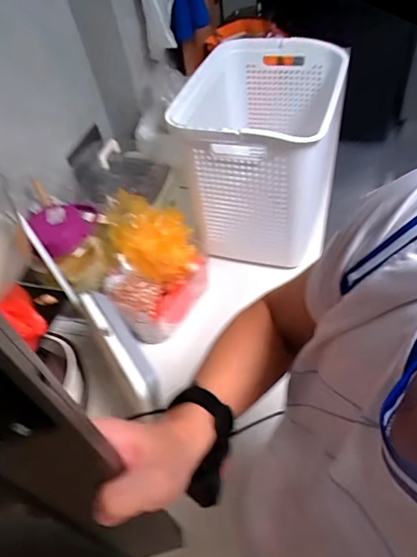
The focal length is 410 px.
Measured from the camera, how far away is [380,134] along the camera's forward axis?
8.265 feet

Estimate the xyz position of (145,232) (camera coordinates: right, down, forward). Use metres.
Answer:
(-0.130, -0.095, 0.837)

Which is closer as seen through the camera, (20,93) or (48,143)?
(20,93)

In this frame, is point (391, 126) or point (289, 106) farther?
point (391, 126)

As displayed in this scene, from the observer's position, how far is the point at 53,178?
104.4 cm

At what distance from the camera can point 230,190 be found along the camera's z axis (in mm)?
807

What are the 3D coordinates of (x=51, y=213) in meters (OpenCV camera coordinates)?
(-0.311, -0.128, 0.814)

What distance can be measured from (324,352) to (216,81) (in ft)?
2.432

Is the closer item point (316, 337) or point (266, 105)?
point (316, 337)

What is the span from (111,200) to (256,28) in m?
1.006

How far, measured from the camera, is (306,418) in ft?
1.297

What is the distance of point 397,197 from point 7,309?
0.595 m

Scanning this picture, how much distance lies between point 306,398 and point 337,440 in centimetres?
9.6

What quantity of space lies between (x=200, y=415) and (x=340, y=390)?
126mm

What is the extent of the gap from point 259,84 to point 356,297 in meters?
0.823

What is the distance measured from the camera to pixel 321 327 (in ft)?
1.171

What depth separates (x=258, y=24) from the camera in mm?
1410

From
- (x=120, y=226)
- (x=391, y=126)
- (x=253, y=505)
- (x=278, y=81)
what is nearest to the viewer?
(x=253, y=505)

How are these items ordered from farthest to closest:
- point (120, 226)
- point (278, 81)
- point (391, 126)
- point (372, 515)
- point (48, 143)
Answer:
point (391, 126) > point (48, 143) > point (278, 81) > point (120, 226) > point (372, 515)

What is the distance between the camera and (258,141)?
69.7 cm

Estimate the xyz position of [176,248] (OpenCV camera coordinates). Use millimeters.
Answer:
(-67, -63, 872)

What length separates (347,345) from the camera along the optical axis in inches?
12.35

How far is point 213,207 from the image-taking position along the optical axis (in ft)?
2.829
